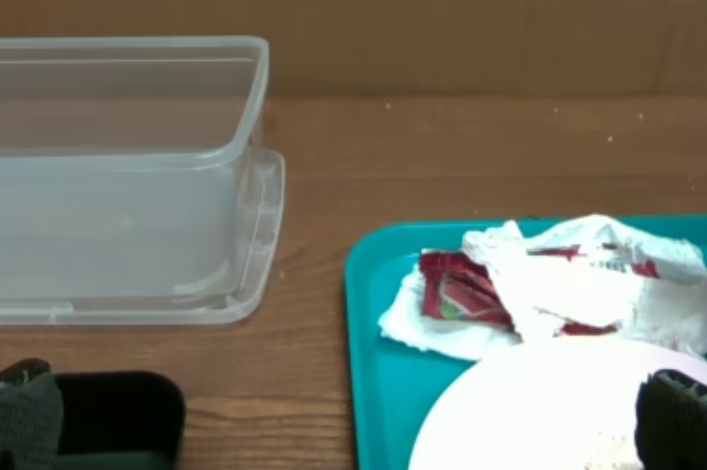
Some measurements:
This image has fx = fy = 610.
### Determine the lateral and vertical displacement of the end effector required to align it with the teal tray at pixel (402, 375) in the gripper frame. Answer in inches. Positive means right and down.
1.0, 5.9

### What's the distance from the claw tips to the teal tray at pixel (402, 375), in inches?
8.6

